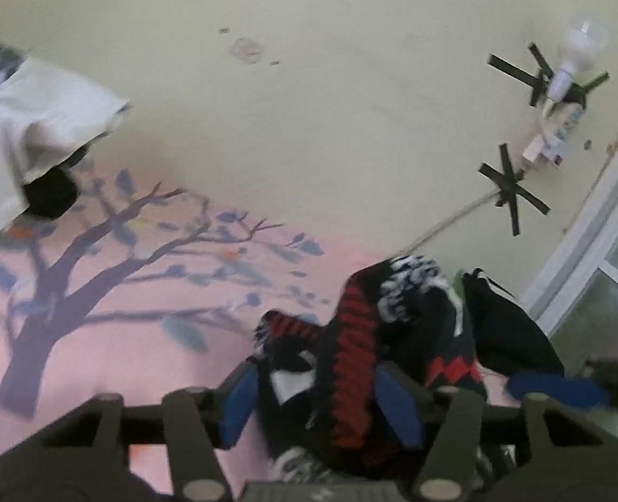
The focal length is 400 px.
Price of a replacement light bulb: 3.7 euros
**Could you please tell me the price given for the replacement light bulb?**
3.7 euros

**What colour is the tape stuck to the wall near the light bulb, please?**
The tape is black.

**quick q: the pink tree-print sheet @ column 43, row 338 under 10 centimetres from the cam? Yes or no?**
no

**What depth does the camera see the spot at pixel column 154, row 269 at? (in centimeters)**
33.5

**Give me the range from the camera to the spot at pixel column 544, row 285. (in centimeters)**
77.7

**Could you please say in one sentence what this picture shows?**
A gripper's view of a room shows patterned knitwear or fabric hanging in front of a wall, with a tree design to the left and a light bulb at the upper right.

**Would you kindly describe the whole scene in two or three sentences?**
The dark jaws of a gripper, with blue parts, run along the bottom of a slightly blurry view of a wall. Dark patterned fabric is bunched up in the middle, next to a pink area decorated with a leafy tree, and some white cloth is at the upper left. At the upper right, a bulb and its cable are fixed to the wall with strips of tape.

